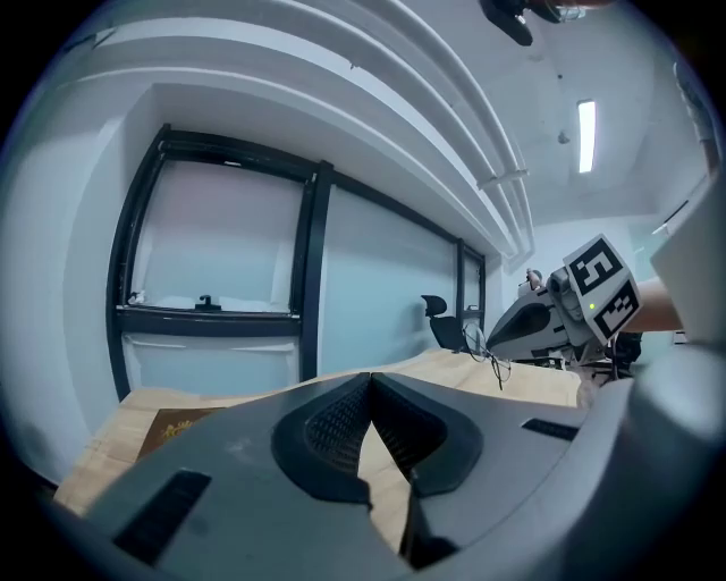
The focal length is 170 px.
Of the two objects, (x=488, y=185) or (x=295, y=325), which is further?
(x=488, y=185)

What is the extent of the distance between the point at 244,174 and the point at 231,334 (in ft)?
2.44

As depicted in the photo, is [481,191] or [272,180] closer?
[272,180]

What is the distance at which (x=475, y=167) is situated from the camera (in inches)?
36.09

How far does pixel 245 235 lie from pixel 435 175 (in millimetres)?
1262

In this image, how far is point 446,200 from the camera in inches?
43.76

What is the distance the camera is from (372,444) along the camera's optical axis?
0.870ft

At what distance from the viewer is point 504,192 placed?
1.15 metres

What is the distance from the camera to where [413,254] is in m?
1.36

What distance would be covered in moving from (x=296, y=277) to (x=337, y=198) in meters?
0.55

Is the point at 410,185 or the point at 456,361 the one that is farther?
the point at 410,185

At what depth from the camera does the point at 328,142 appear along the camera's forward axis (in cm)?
66.5

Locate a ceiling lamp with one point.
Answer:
(588,135)

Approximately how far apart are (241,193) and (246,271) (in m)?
0.38

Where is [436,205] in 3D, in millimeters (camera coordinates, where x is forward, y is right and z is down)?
(1190, 546, -650)

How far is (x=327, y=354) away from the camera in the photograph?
0.92 metres

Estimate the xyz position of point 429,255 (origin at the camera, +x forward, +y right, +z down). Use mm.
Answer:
(1493, 583, -312)

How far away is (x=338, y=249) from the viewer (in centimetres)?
96.6
